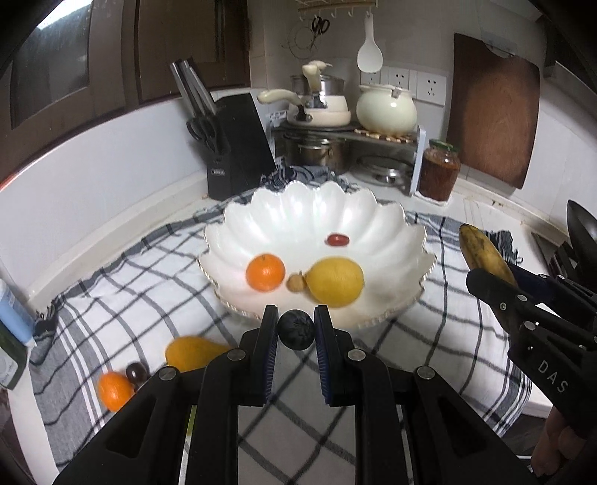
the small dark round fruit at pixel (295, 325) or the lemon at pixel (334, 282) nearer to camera The small dark round fruit
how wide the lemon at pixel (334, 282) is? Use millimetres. About 59 mm
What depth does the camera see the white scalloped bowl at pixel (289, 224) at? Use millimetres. About 375 mm
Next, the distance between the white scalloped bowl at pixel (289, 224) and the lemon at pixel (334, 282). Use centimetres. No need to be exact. About 17 cm
